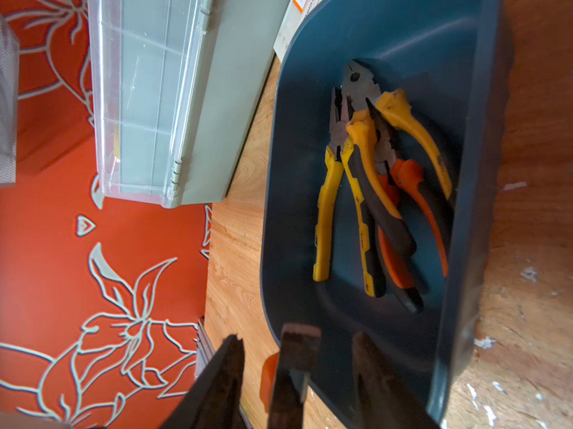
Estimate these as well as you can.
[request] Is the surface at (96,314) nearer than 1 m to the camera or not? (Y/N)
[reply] Y
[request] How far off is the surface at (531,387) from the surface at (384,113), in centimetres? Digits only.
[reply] 16.9
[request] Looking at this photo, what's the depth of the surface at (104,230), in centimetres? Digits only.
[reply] 56.0
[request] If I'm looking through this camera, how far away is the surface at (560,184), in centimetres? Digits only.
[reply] 11.0
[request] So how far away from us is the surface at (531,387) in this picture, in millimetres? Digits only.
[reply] 117
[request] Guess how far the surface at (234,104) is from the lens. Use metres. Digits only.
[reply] 0.380
